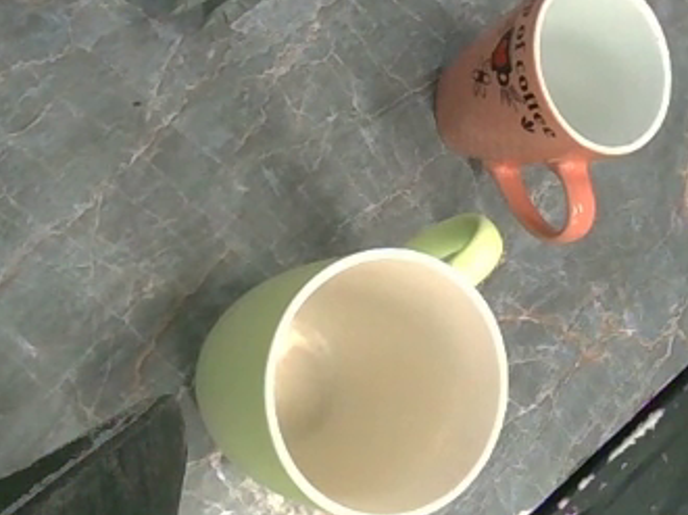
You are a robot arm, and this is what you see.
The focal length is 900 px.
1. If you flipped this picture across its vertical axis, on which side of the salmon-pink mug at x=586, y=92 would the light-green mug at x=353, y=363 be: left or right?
right
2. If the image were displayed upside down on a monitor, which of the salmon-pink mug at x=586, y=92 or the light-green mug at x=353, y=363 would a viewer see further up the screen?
the light-green mug
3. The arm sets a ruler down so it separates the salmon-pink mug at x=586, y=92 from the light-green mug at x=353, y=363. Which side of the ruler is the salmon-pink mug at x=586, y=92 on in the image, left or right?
right
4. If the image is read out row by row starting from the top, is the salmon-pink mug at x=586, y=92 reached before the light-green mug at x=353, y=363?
yes
